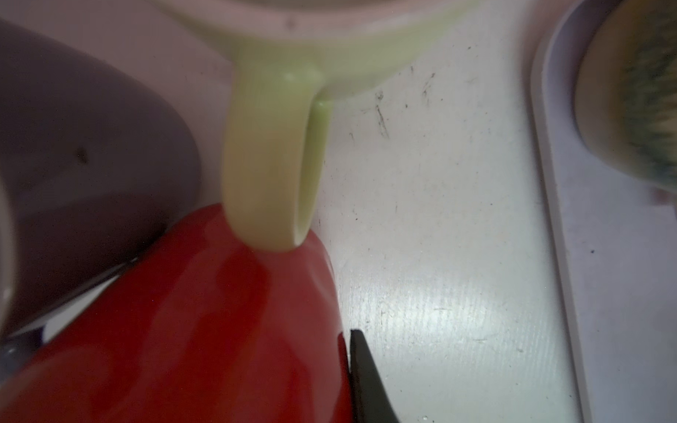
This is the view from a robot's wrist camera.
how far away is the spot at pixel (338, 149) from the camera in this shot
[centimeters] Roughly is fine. Along the camera's viewing axis, the spot at pixel (338, 149) is 13 centimeters out.
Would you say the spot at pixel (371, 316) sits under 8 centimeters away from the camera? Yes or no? No
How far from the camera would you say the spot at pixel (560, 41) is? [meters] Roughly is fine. Seen from the camera, the spot at pixel (560, 41) lies at a depth of 0.12 meters.
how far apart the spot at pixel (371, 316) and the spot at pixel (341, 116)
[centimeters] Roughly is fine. As the crow flies, the spot at pixel (371, 316) to the spot at pixel (341, 116) is 11 centimeters.
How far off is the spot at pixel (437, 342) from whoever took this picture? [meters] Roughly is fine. From where the picture was taken, the spot at pixel (437, 342) is about 0.16 meters away.
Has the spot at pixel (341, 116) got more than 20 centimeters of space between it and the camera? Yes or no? No
